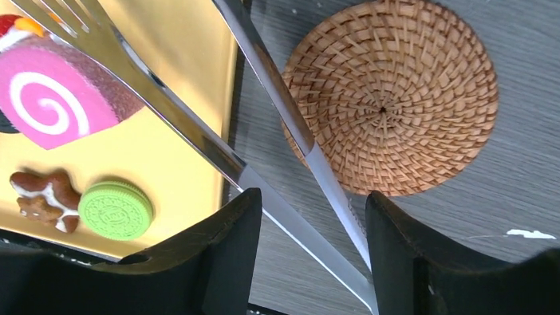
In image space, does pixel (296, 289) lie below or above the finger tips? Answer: below
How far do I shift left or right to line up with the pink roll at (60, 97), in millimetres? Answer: left by 112 millimetres
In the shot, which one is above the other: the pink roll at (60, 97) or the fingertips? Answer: the pink roll at (60, 97)
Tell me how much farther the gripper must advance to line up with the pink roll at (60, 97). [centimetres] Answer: 3.6 centimetres
